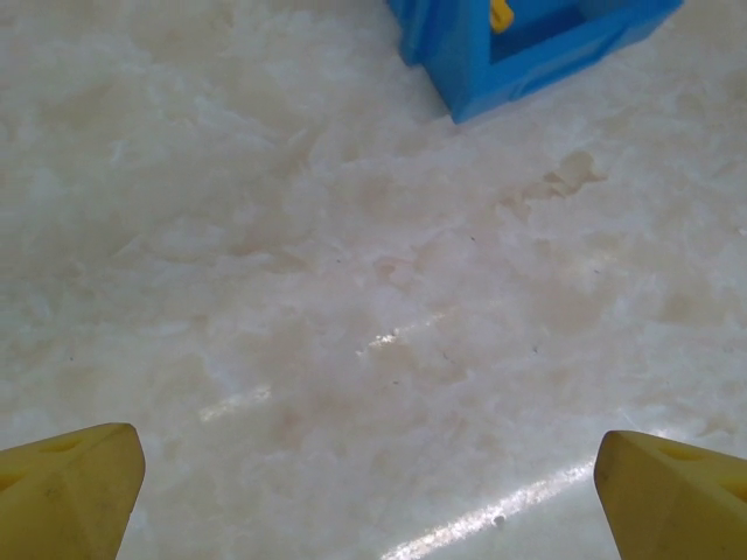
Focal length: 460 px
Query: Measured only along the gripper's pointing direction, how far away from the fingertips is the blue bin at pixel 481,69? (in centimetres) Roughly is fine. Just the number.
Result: 21
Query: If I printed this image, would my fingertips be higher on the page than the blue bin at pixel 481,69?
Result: no
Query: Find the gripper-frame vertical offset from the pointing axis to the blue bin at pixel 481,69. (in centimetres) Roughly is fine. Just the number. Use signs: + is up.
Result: 7
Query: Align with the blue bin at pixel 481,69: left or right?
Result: right
